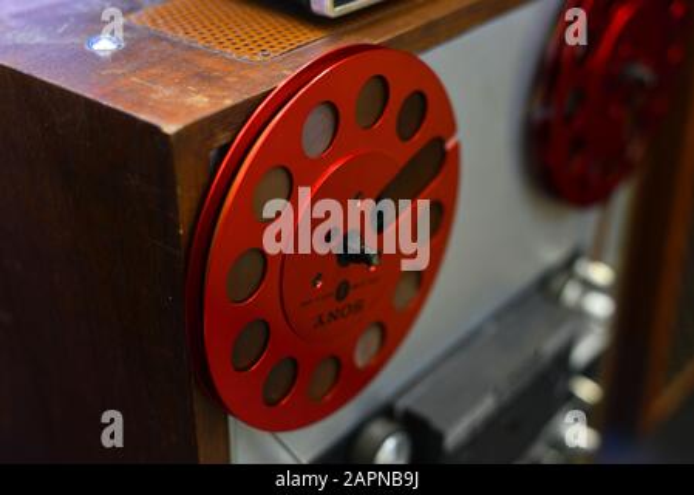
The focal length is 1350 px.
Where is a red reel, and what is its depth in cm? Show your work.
Pixel: (317, 299)
Edge pixels: (246, 419), (391, 51)
Span in the image = √((391 - 246)² + (419 - 51)²) = 396 px
Real span ≈ 17.5 cm
Depth = focal length × real span / span in the image = 1350 × 17.5 / 396 = 59.7 cm
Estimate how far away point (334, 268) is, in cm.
61.0
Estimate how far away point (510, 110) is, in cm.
73.7
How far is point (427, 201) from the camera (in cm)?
65.4
